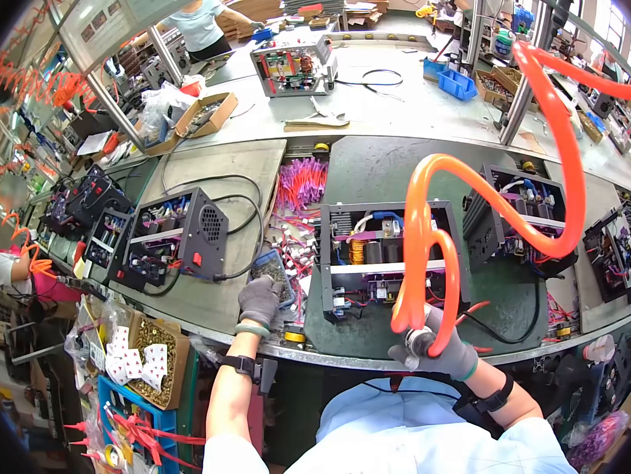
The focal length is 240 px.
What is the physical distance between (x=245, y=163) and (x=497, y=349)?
2.789 ft

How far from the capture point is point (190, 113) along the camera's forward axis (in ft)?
3.040

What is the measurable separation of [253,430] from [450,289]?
3.337 feet

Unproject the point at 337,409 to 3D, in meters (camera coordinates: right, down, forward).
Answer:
(0.049, 0.402, 0.456)

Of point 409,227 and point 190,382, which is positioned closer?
point 409,227

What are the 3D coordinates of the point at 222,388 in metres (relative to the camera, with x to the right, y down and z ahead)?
(-0.155, 0.251, 0.322)

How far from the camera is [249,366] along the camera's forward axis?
1.231ft

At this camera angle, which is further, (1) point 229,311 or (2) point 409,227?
(1) point 229,311

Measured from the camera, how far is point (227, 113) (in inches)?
33.67

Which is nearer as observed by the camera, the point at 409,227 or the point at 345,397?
the point at 409,227

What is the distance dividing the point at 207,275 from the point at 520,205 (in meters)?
0.682

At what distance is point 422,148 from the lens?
620mm

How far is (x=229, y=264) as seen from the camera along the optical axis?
58.1cm

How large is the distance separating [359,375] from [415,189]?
1.970 ft

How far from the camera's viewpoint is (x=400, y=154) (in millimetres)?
621

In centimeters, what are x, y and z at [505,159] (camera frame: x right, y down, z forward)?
(59.2, -23.7, 55.2)

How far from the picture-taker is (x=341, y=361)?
1.424 feet

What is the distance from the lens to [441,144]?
0.610 metres

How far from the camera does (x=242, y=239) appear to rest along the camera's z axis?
60.2 cm

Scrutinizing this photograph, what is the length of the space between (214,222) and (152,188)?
49.3 cm

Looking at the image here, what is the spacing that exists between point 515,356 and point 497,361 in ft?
0.159
